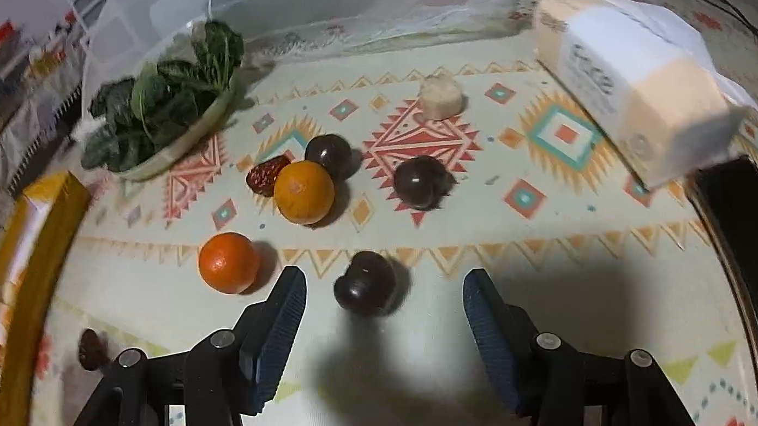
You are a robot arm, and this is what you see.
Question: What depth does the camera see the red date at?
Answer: 197 millimetres

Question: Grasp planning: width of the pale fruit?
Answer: 30 millimetres

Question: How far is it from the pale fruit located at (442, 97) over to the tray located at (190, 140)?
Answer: 211 millimetres

